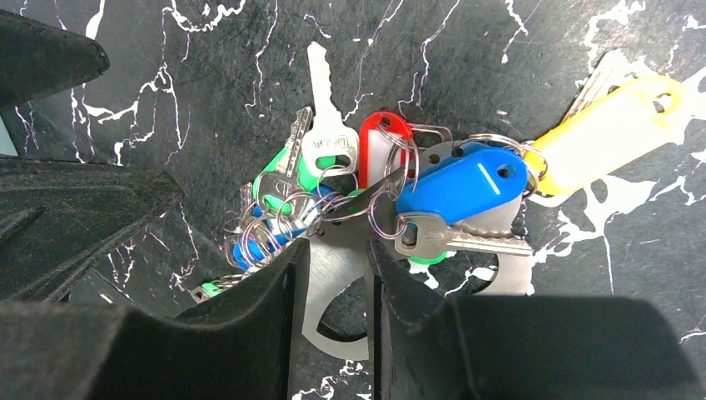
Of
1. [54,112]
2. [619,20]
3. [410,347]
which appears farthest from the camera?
[54,112]

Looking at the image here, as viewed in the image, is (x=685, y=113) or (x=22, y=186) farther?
(x=685, y=113)

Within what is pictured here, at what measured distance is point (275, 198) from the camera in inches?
6.57

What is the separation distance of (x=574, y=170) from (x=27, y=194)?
15.4 centimetres

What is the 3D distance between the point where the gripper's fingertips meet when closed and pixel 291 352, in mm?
43

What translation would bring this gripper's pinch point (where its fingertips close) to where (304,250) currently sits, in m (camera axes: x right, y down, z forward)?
(-0.013, 0.002, 0.004)

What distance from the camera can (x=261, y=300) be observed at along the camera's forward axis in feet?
0.277

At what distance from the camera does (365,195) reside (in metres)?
0.149

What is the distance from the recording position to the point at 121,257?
0.806ft

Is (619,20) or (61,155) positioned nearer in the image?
(619,20)

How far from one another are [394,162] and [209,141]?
9.5 cm

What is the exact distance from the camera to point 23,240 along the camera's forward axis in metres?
0.087

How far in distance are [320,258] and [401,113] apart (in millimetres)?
76

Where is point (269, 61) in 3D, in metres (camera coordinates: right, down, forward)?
(-0.035, -0.060, 0.151)

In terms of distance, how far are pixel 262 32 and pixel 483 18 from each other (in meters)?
0.086

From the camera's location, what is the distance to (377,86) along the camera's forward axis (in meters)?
0.139

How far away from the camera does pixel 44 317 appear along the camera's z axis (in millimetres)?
33

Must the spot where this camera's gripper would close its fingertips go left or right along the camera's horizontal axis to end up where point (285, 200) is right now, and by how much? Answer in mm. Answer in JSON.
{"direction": "left", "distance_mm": 23}

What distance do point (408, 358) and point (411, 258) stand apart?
0.096 metres

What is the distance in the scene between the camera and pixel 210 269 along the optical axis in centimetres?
21.6

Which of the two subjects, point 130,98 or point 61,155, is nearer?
point 130,98

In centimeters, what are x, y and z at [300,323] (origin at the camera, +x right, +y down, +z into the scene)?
(-2.3, 5.3, 16.0)

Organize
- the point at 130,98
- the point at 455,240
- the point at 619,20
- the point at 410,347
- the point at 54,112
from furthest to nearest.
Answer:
the point at 54,112
the point at 130,98
the point at 455,240
the point at 619,20
the point at 410,347

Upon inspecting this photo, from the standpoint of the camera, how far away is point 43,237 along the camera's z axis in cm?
9.0

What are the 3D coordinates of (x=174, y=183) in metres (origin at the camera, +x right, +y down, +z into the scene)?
(-0.055, -0.006, 0.110)

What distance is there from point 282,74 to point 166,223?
4.85 inches

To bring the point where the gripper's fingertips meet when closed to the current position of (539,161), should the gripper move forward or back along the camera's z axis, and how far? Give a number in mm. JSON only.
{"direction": "back", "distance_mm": 26}
